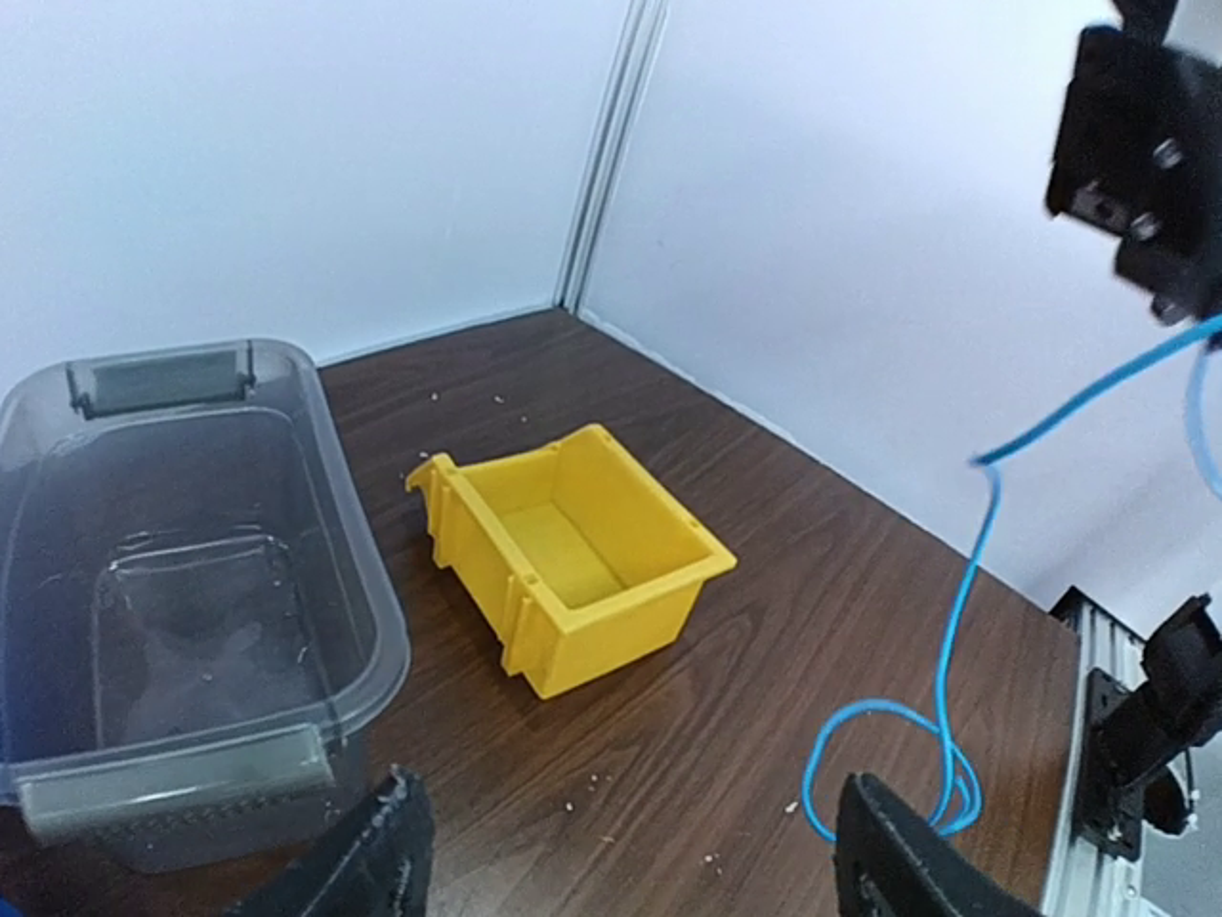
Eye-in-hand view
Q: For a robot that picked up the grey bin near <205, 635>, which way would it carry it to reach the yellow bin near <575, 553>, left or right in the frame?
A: Right.
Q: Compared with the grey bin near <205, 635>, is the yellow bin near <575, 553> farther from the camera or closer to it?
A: Farther.
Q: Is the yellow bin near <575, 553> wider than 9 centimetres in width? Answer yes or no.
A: Yes.
